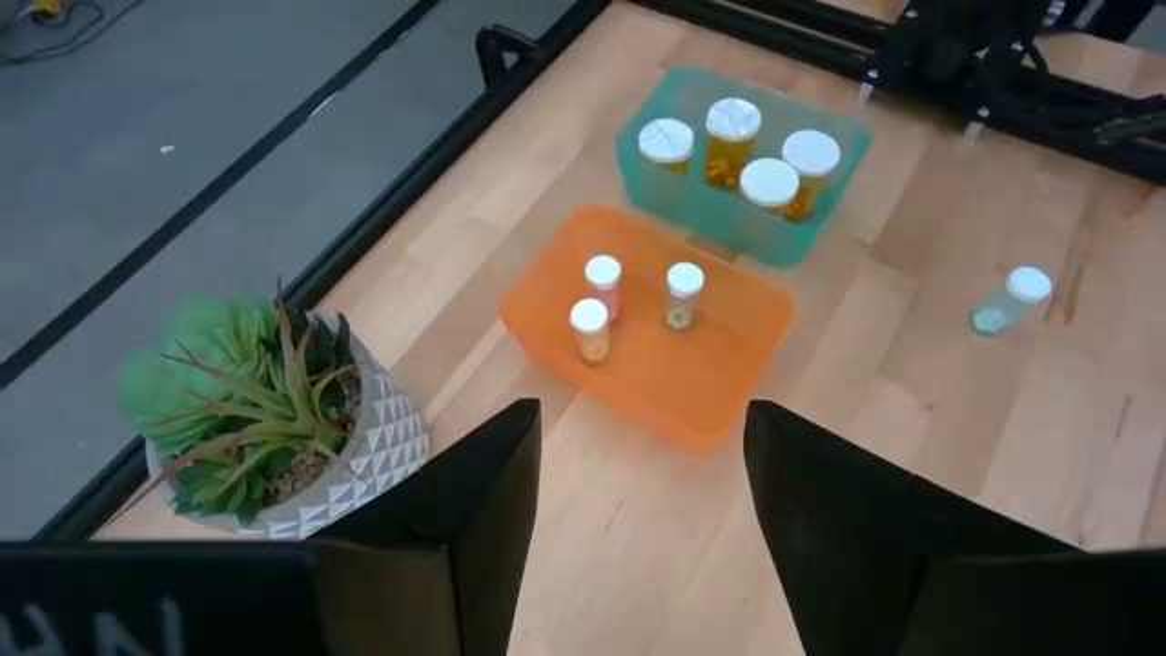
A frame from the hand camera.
If the round white cap seen at (x=811, y=152) were pushed directly away from the small white-capped medicine bottle seen at (x=1013, y=301), would it move to the right or left in the image?
[A] left [B] right
=> A
If the round white cap seen at (x=811, y=152) were laid flat and centered on top of the orange bin seen at (x=675, y=379), would it overhang the edges?
[A] yes [B] no
=> B
A horizontal scan of the image sees the round white cap seen at (x=811, y=152) before the small white-capped medicine bottle seen at (x=1013, y=301). At which edge, right or left, does the scan finish?
[A] left [B] right
=> B
Would it be wrong to call the round white cap seen at (x=811, y=152) the larger one compared with the orange bin seen at (x=675, y=379)?
[A] yes [B] no
=> A
